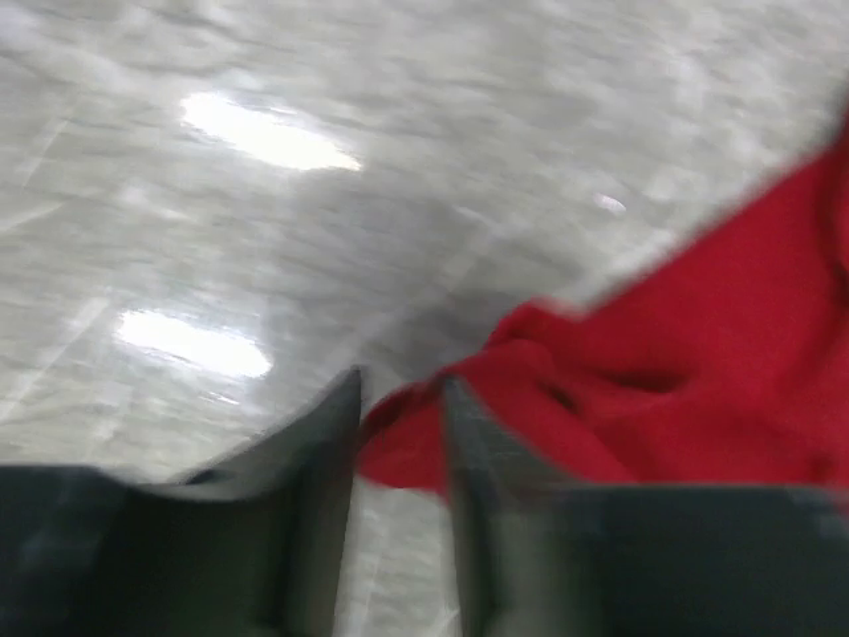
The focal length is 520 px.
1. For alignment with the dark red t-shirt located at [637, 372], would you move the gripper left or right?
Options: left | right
right
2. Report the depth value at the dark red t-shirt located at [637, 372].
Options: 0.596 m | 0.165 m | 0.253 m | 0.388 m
0.253 m
